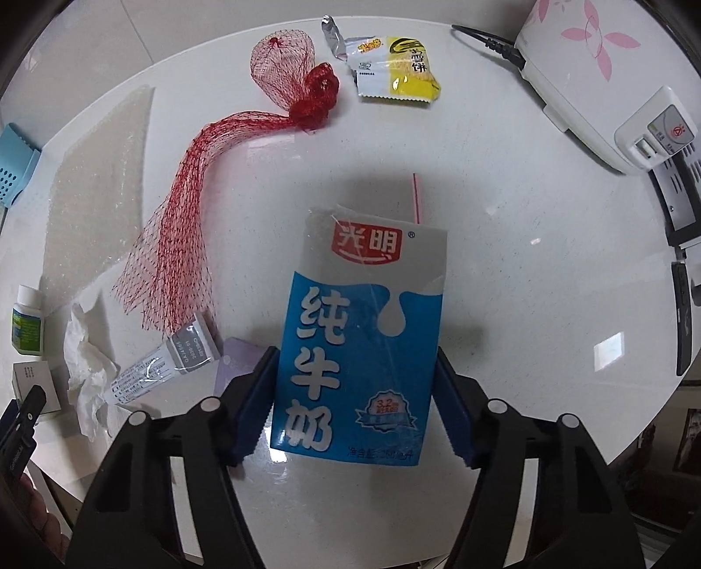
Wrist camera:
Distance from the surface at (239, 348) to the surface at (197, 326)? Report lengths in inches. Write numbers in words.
one inch
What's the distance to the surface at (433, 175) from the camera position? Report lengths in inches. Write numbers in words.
six inches
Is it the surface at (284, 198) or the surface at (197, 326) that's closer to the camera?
the surface at (197, 326)
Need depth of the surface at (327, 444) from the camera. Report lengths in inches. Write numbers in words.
four inches
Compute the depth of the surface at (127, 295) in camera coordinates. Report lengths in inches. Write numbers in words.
five inches
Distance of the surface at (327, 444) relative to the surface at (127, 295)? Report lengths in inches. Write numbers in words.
seven inches
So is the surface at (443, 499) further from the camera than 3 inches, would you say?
yes
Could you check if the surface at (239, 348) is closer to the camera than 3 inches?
no
